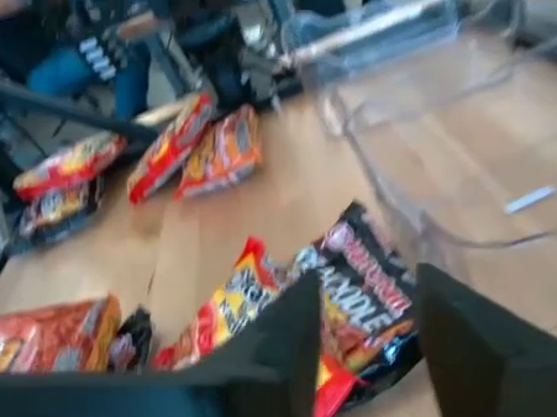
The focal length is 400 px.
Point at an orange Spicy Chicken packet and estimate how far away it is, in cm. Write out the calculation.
Position in the image: (224, 159)
Edge pixels: (184, 197), (257, 124)
Apparent size = sqrt((257 - 184)^2 + (197 - 124)^2) = 103 px
True size ≈ 13.0 cm
Distance = focal length * true size / apparent size = 400 * 13.0 / 103 = 50.5 cm
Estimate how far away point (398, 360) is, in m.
0.234
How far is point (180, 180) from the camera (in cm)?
52.4
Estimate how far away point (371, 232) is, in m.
0.323
